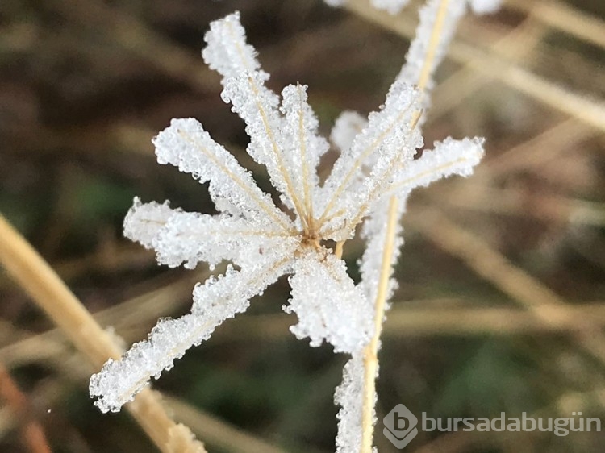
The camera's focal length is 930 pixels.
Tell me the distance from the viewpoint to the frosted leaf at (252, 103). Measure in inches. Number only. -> 3.2
